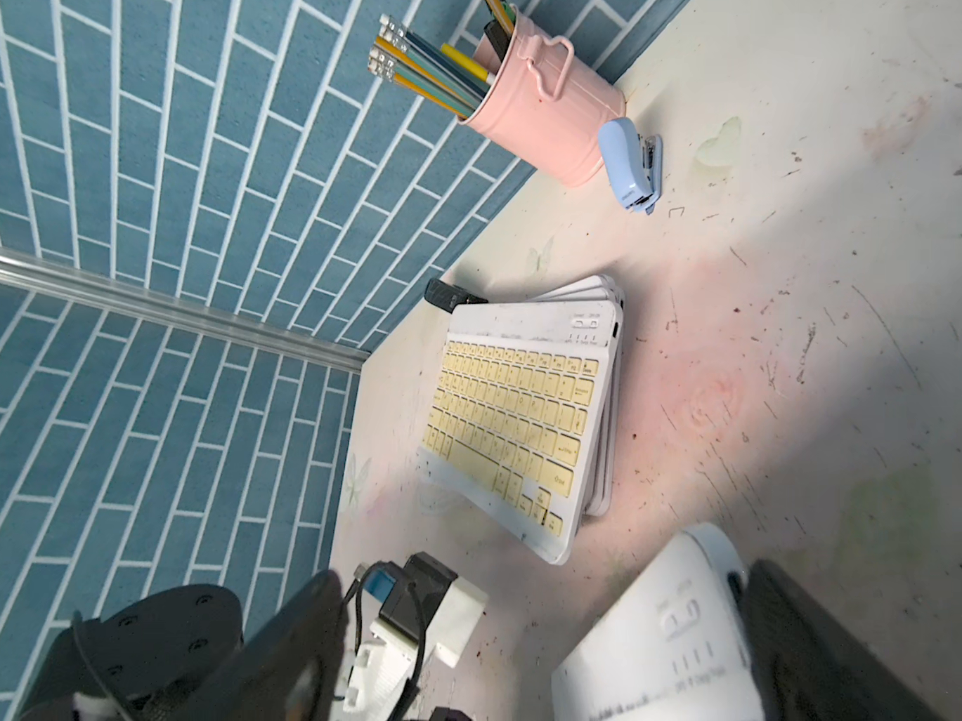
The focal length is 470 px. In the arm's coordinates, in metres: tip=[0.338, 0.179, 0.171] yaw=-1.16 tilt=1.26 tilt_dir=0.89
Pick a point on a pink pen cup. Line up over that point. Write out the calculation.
Pink pen cup: pixel (546, 108)
Where the gripper would land: (893, 605)
Error right in the picture ≈ -0.104 m
Error up in the picture ≈ 0.316 m
Picture right, in the arm's axes = (cos(yaw), sin(yaw)) = (cos(-1.16), sin(-1.16)) = (0.399, -0.917)
Picture up, in the arm's axes = (-sin(yaw), cos(yaw)) = (0.917, 0.399)
Move = error right * picture right + error up * picture up = -0.104 * (0.399, -0.917) + 0.316 * (0.917, 0.399) = (0.248, 0.221) m
New position = tip + move = (0.338, 0.179) + (0.248, 0.221) = (0.586, 0.400) m
Length of the move = sqrt(0.248^2 + 0.221^2) = 0.332 m
Lined up to begin with (within 0.02 m)? 0.332 >= 0.02, so no
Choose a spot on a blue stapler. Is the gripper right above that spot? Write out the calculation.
Blue stapler: pixel (630, 154)
Where the gripper would land: (893, 605)
Error right in the picture ≈ -0.062 m
Error up in the picture ≈ 0.255 m
Picture right, in the arm's axes = (cos(yaw), sin(yaw)) = (cos(-1.16), sin(-1.16)) = (0.399, -0.917)
Picture up, in the arm's axes = (-sin(yaw), cos(yaw)) = (0.917, 0.399)
Move = error right * picture right + error up * picture up = -0.062 * (0.399, -0.917) + 0.255 * (0.917, 0.399) = (0.209, 0.159) m
New position = tip + move = (0.338, 0.179) + (0.209, 0.159) = (0.547, 0.338) m
Length of the move = sqrt(0.209^2 + 0.159^2) = 0.263 m
Lined up (within 0.02 m)? 0.263 >= 0.02, so no
